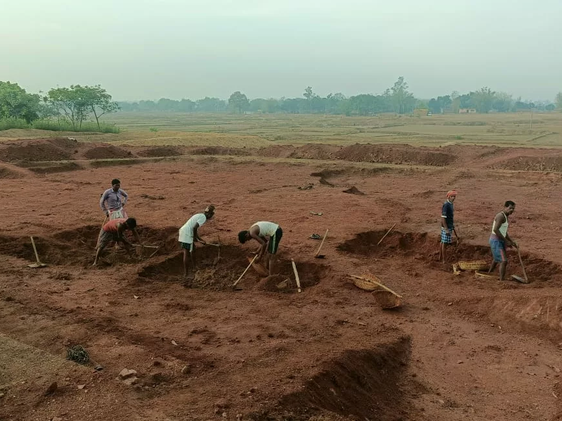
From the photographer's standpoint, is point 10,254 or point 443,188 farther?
point 443,188

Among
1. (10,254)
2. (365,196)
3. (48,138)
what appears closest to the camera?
(10,254)

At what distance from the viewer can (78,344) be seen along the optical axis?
656 centimetres

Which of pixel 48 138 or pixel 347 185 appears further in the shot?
pixel 48 138

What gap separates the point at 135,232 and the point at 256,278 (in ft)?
9.68

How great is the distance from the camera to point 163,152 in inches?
1203

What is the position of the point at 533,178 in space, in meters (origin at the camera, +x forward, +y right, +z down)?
(21.80, 11.09, -1.41)

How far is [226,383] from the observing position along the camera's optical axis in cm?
563

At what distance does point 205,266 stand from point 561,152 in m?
22.7

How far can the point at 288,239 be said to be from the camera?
40.3 ft

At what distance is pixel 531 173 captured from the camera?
22.5 m

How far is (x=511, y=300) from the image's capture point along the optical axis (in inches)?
337

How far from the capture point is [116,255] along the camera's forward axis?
1096 cm

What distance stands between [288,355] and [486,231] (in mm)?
8222

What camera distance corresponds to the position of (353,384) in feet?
20.1

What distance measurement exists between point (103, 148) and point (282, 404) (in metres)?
26.1

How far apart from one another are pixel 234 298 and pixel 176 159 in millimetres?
20925

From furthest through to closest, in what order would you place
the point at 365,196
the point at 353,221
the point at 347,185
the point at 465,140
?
1. the point at 465,140
2. the point at 347,185
3. the point at 365,196
4. the point at 353,221

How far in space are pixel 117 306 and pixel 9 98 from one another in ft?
134

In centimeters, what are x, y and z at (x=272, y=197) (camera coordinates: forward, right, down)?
(1804, -31, -46)

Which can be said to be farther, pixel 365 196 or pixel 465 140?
pixel 465 140

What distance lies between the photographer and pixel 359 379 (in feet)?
20.6

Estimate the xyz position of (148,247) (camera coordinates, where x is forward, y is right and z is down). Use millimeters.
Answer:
(11004, -2987, 827)
